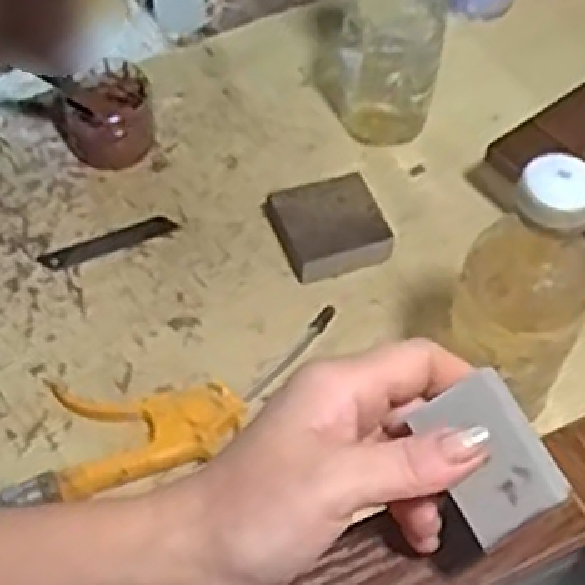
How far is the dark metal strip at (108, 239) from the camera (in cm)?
73.4
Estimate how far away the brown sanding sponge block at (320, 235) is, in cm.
72.9
